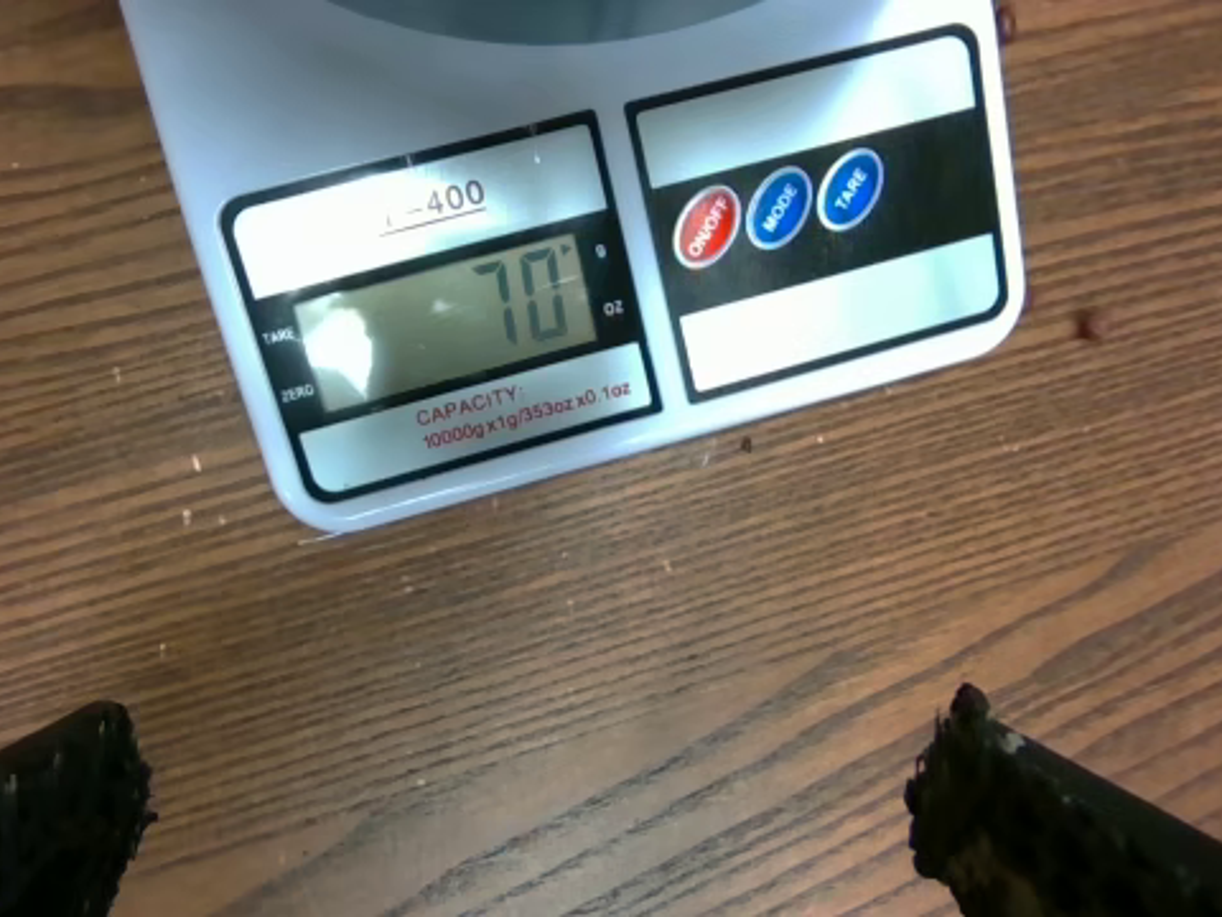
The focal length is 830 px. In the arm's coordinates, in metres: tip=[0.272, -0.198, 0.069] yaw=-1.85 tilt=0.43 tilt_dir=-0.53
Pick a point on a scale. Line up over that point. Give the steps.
Scale: at (589, 227)
Where the gripper would land: (504, 608)
Gap right in the image ≈ 0.014 m
Gap up in the image ≈ 0.074 m
Image right, in the arm's axes = (cos(yaw), sin(yaw)) = (cos(-1.85), sin(-1.85)) = (-0.276, -0.961)
Image up, in the arm's axes = (-sin(yaw), cos(yaw)) = (0.961, -0.276)
Move = gap right × image right + gap up × image up = 0.014 × (-0.276, -0.961) + 0.074 × (0.961, -0.276) = (0.067, -0.034) m
Goal = tip + move = (0.272, -0.198) + (0.067, -0.034) = (0.339, -0.232) m
Length of the move = √(0.067² + (-0.034)²) = 0.075 m
Lined up before moving (within 0.02 m)? 0.075 ≥ 0.02, so no
